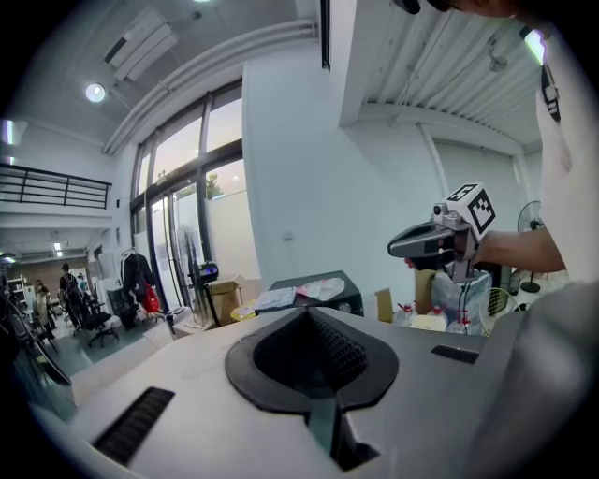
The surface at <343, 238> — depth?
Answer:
4.7 ft
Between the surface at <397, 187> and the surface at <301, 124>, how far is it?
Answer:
4.4 ft
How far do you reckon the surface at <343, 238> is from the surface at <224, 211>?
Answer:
5.7 ft
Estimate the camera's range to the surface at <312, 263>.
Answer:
4.8 ft
